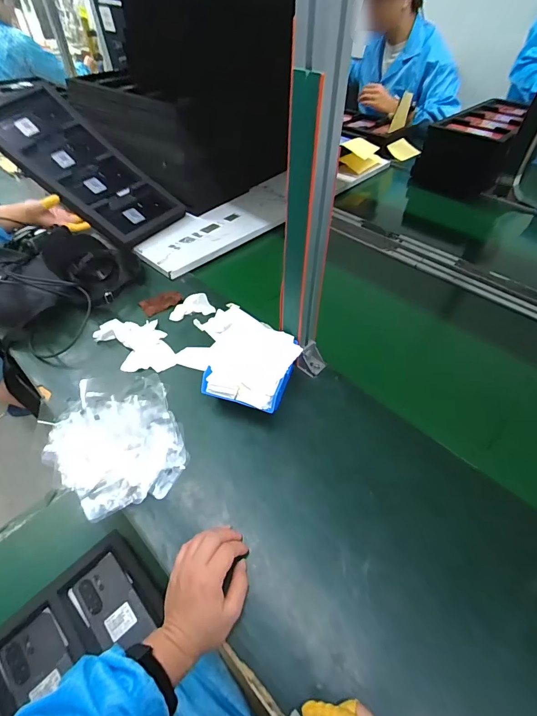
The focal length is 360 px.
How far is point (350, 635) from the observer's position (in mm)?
399

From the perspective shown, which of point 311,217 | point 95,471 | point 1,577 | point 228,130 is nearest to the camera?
point 311,217

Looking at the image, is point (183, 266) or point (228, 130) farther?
point (228, 130)

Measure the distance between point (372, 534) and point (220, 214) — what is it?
87.5 cm

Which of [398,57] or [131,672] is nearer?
[131,672]

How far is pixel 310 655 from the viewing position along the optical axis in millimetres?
389

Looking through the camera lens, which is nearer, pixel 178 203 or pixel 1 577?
pixel 1 577

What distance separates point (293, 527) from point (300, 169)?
44.4 cm

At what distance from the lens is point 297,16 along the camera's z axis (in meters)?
0.333

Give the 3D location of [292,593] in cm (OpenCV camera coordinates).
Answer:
(2.9, 27.9, 42.6)

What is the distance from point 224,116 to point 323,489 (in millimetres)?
1082

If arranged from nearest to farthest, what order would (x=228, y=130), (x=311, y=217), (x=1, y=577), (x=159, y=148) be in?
(x=311, y=217), (x=1, y=577), (x=159, y=148), (x=228, y=130)

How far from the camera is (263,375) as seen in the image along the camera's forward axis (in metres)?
0.574

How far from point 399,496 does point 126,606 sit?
482 mm

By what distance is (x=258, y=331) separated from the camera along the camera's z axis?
68.4cm

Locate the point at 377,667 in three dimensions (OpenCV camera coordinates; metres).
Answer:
(0.115, 0.328, 0.381)

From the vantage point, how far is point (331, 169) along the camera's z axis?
1.398 feet

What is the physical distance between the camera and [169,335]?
0.708 m

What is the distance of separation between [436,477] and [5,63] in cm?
264.8

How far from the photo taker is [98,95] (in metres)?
1.010

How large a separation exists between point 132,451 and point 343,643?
14.17 inches

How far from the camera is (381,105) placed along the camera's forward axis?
1.570 metres

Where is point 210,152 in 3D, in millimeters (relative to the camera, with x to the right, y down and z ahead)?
(-180, -639, 1120)
